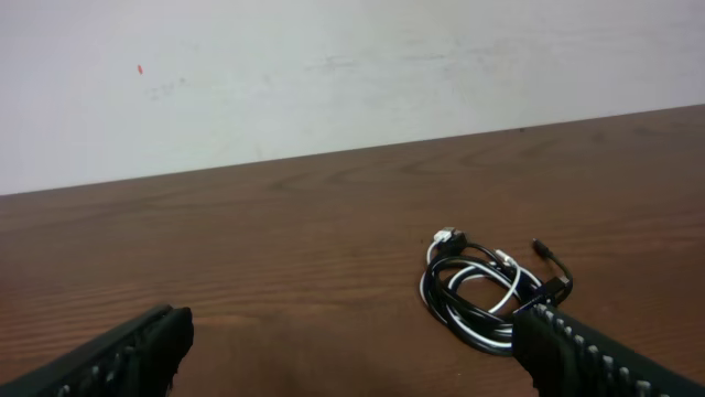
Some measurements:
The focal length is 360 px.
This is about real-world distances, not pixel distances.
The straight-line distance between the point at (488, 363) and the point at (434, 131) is forty-four centimetres.
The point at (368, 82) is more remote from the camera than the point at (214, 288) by twenty-two centimetres.
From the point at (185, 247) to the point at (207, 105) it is twenty-five centimetres.
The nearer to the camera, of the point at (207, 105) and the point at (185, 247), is the point at (185, 247).
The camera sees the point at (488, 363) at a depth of twenty-six centimetres.
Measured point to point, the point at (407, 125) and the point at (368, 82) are ten centimetres apart.
